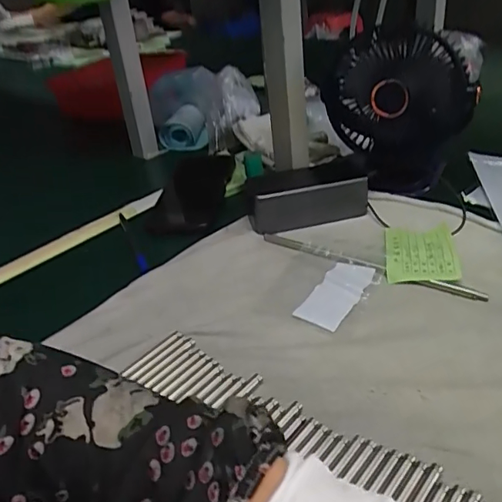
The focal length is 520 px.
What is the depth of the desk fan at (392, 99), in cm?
59.7
